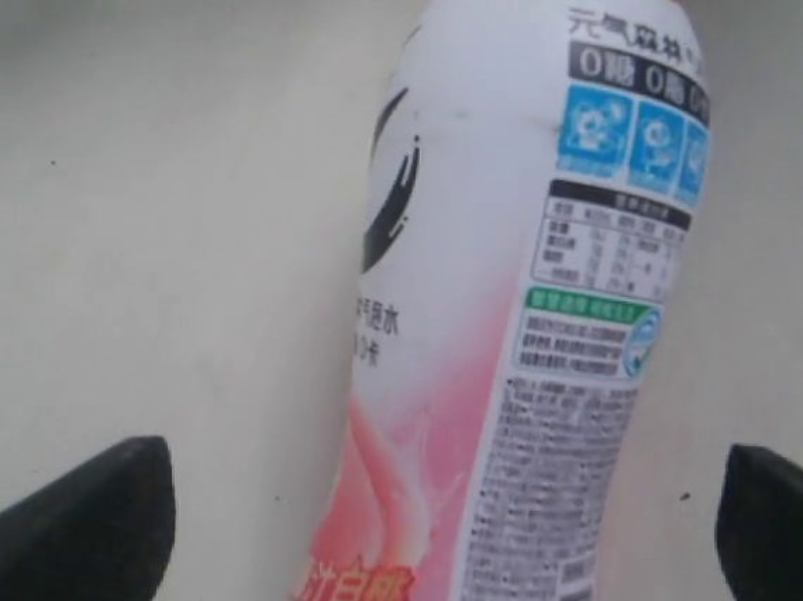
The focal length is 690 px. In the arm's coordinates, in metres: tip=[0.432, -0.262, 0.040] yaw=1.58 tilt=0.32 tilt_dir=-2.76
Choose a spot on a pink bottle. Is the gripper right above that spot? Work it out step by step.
Pink bottle: at (481, 352)
Going straight down, the gripper lands at: (458, 489)
Gap right in the picture ≈ 0.004 m
Gap up in the picture ≈ 0.024 m
Picture right, in the arm's axes = (cos(yaw), sin(yaw)) = (cos(1.58), sin(1.58)) = (-0.009, 1.000)
Picture up, in the arm's axes = (-sin(yaw), cos(yaw)) = (-1.000, -0.009)
Move = gap right * picture right + gap up * picture up = 0.004 * (-0.009, 1.000) + 0.024 * (-1.000, -0.009) = (-0.024, 0.004) m
Target = tip + move = (0.432, -0.262) + (-0.024, 0.004) = (0.408, -0.258) m
Distance to move = sqrt((-0.024)^2 + 0.004^2) = 0.024 m
Lined up (within 0.02 m)? 0.024 >= 0.02, so no
